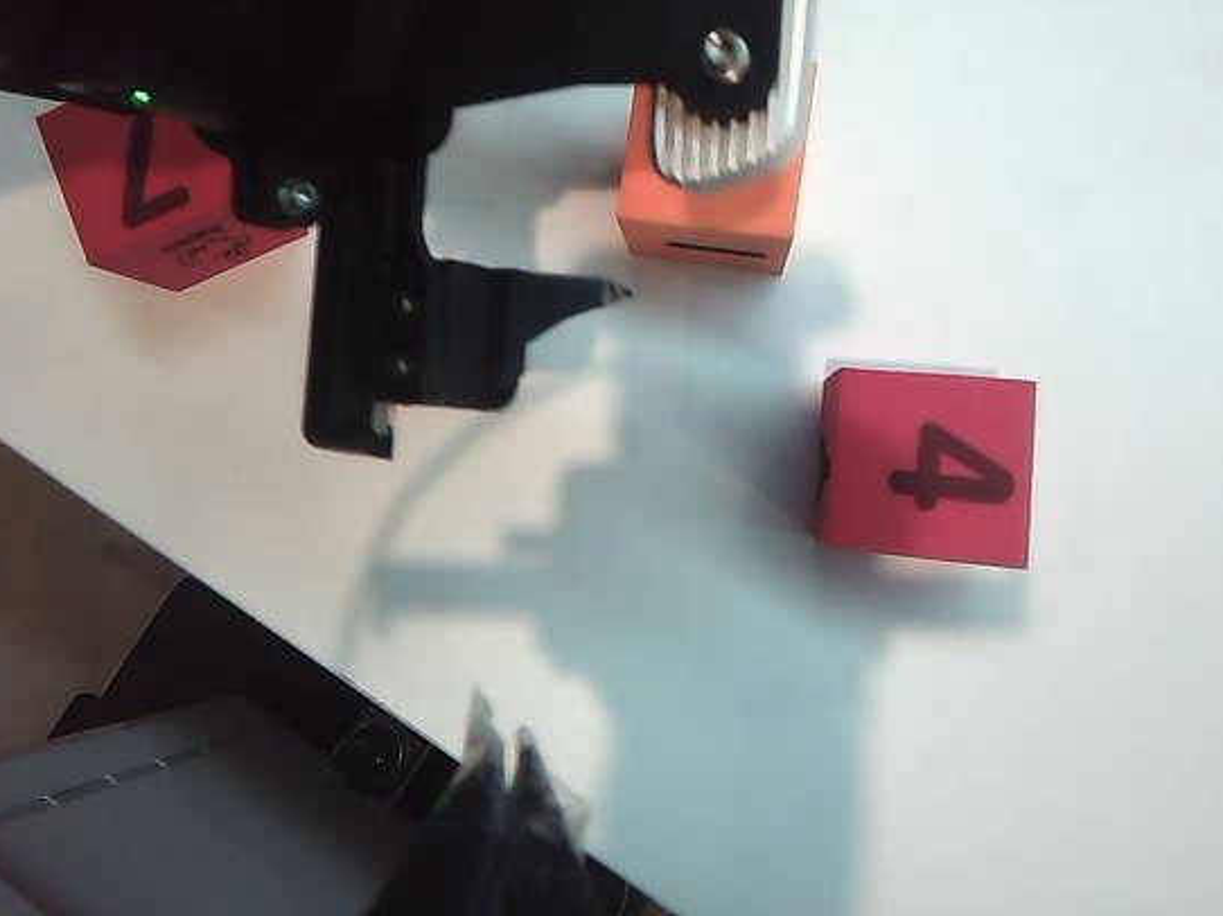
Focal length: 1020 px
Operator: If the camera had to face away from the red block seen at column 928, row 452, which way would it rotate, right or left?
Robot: Left
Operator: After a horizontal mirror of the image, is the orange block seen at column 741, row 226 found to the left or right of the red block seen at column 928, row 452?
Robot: Right
